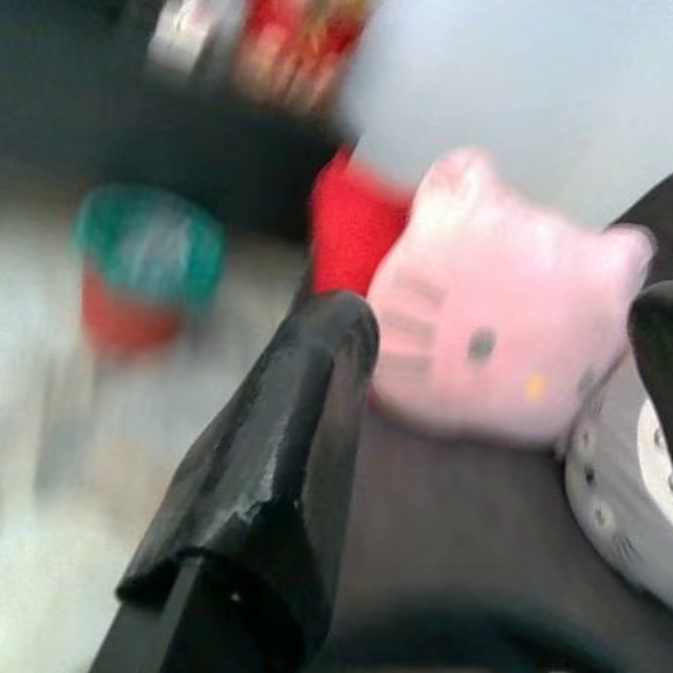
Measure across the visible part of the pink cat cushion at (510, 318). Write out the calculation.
Physical size ≈ 33.8 cm
Edge pixels: (384, 258), (611, 366)
Apparent size = sqrt((611 - 384)^2 + (366 - 258)^2) = 251 px
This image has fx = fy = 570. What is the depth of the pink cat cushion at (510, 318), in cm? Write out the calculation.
Distance from the camera = focal length * physical size / apparent size = 570 * 33.8 / 251 = 76.8 cm
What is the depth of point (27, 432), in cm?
92.8
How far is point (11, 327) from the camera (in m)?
1.01
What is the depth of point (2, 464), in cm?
86.7
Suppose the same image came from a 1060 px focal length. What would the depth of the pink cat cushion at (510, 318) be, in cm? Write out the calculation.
Distance from the camera = focal length * physical size / apparent size = 1060 * 33.8 / 251 = 142.7 cm
